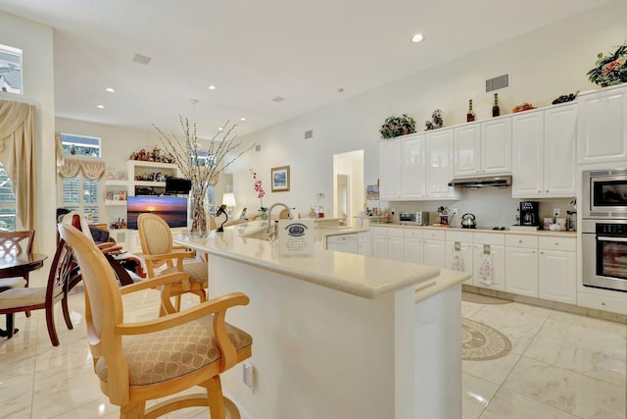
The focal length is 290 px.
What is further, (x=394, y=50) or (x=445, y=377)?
(x=394, y=50)

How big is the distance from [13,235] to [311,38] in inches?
165

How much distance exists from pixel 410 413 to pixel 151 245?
2.43 m

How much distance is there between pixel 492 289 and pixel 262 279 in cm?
364

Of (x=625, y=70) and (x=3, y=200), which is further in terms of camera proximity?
(x=3, y=200)

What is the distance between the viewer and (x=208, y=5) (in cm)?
327

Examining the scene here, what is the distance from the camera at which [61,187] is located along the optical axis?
7.29 m

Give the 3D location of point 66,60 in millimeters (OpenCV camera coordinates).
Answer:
(-3839, -2311, 4504)

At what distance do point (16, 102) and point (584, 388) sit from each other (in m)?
5.93

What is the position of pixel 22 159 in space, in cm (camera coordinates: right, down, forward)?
(-343, -59, 341)

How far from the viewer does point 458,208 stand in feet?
15.0

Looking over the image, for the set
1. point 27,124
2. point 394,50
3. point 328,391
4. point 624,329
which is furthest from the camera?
point 394,50

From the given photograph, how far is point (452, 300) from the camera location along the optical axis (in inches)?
49.2

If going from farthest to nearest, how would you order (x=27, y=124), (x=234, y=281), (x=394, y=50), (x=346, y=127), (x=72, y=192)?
(x=72, y=192) → (x=346, y=127) → (x=394, y=50) → (x=27, y=124) → (x=234, y=281)

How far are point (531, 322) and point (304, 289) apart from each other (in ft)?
9.97

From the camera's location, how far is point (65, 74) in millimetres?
4961

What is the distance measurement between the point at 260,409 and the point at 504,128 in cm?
418

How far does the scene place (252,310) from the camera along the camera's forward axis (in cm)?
160

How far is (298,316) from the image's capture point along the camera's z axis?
1.29m

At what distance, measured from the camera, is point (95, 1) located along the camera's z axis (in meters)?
3.17

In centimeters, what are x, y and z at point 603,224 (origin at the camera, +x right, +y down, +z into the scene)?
(298, 15, 298)

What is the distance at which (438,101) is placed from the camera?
477 cm

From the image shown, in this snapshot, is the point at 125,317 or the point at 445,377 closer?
the point at 445,377
